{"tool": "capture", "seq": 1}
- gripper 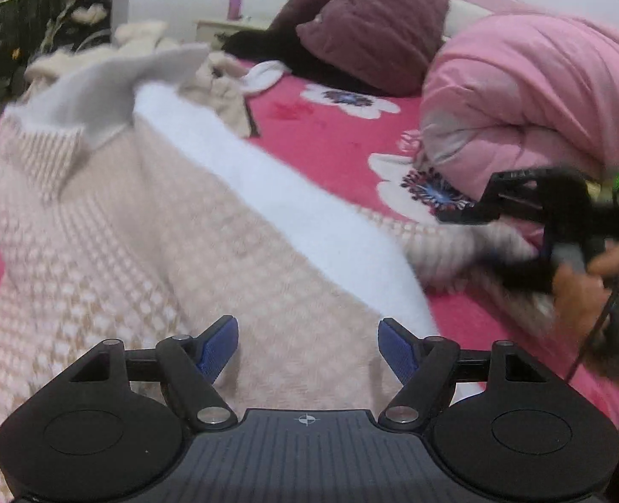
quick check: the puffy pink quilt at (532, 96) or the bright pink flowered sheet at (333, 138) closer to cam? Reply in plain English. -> The puffy pink quilt is closest.
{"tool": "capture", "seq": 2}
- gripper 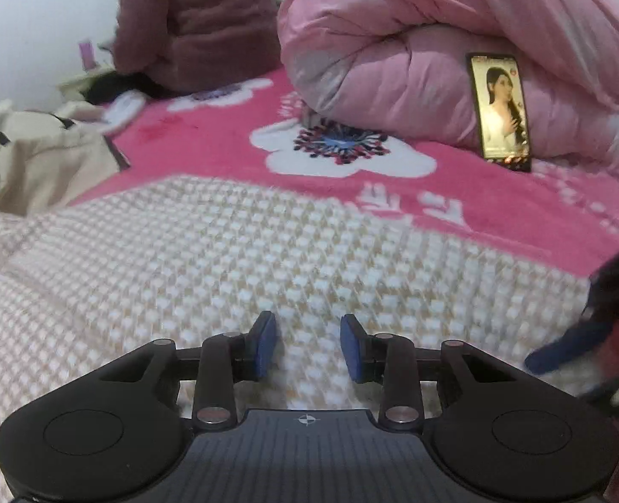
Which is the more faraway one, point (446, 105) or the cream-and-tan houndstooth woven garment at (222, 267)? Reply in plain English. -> I think point (446, 105).
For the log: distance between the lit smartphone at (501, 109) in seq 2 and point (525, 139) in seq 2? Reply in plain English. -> roughly 1.9 inches
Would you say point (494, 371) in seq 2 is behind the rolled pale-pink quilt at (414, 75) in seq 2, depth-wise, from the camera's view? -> no
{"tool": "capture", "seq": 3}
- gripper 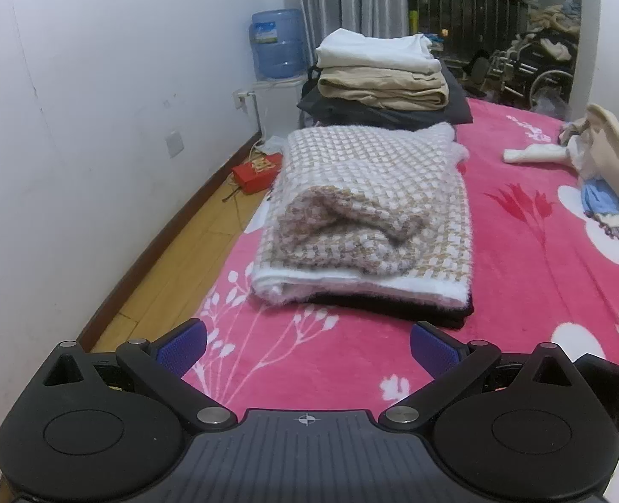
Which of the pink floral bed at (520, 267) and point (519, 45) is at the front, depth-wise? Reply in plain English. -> the pink floral bed at (520, 267)
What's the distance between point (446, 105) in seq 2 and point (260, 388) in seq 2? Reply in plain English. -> I get 14.2 inches.
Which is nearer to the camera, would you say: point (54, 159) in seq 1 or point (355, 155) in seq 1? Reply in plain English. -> Point (54, 159) in seq 1 is in front.
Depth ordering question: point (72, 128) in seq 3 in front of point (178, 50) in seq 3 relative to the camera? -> yes
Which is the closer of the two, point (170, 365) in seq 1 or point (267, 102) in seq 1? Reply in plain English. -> Point (170, 365) in seq 1 is in front.
